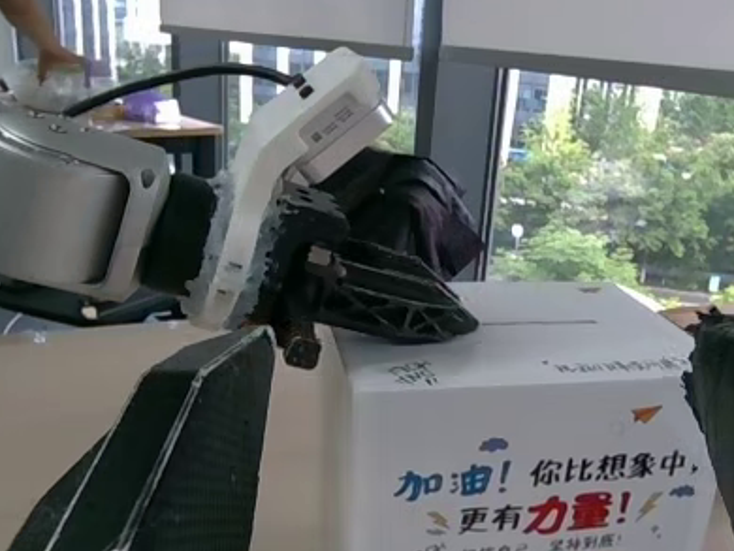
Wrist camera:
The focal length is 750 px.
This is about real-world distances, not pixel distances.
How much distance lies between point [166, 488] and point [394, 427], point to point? ~7.4 in.
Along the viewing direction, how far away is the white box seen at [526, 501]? ~10.6 in.
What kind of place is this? A room with large windows
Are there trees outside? Yes, green trees can be seen through the glass.
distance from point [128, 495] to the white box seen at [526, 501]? ~9.1 in.
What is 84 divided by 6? 14
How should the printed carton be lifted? Support it from both sides
